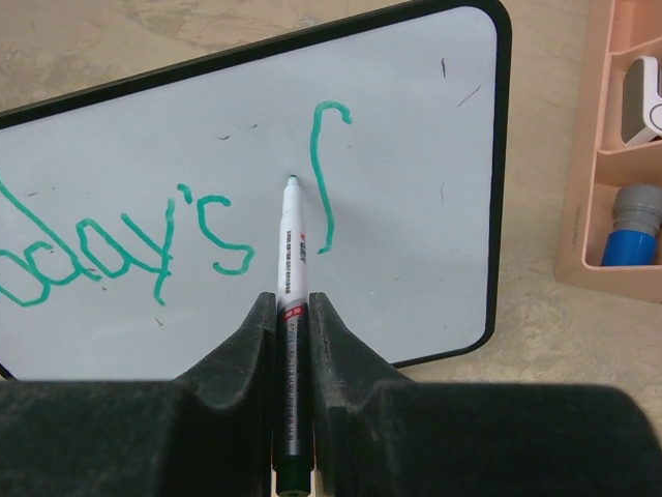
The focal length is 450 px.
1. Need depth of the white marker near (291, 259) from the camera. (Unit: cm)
It's 15.5cm away.
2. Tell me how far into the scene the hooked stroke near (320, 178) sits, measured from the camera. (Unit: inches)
It's about 8.0in away.
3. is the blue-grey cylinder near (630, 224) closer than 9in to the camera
no
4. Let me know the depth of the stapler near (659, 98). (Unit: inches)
About 12.2in from the camera.
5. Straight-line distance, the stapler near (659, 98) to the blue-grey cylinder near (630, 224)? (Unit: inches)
Straight line: 3.3in.
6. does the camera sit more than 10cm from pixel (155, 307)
yes
